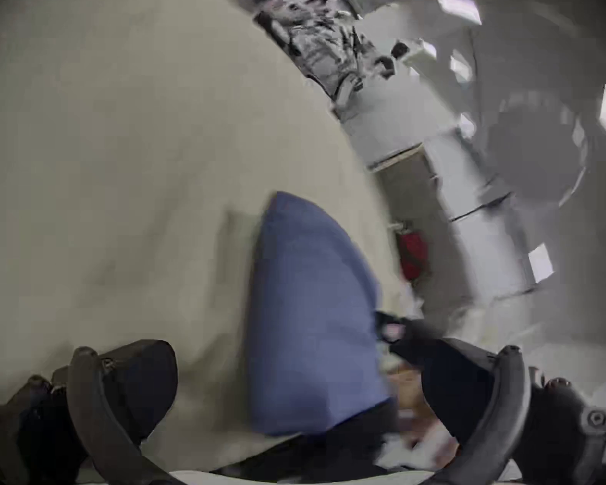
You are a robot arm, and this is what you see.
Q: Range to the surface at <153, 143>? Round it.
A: roughly 4 in
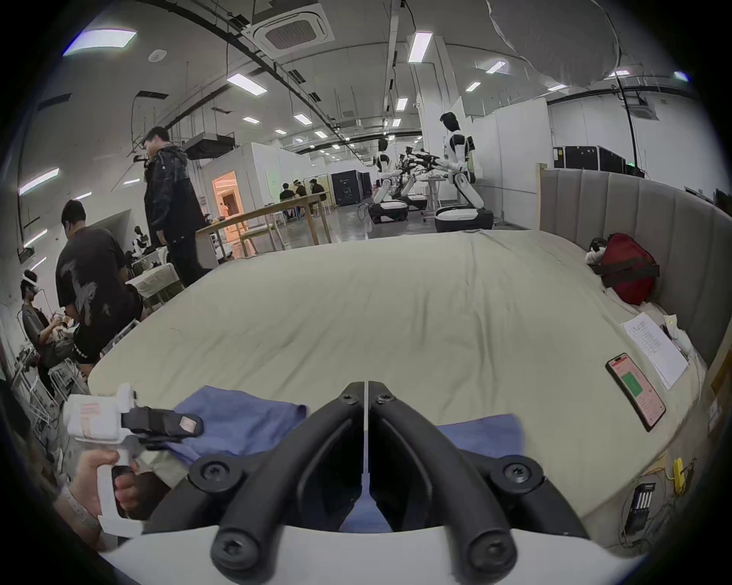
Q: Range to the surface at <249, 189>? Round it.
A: roughly 232 in
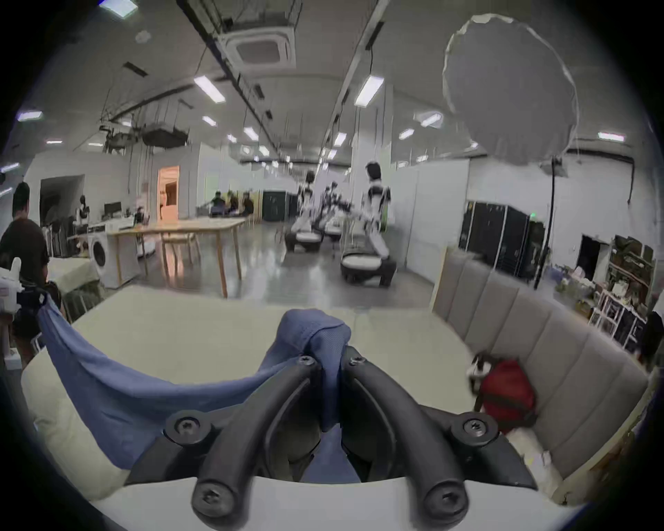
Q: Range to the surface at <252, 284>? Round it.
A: roughly 90 in
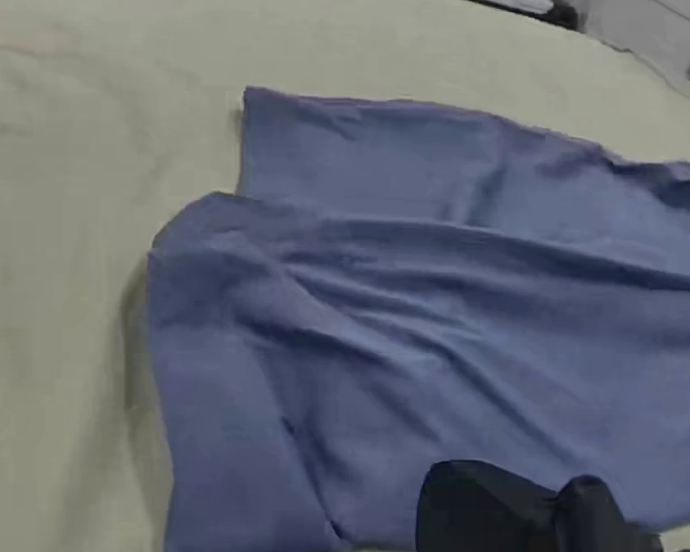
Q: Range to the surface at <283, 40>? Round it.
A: roughly 19 in
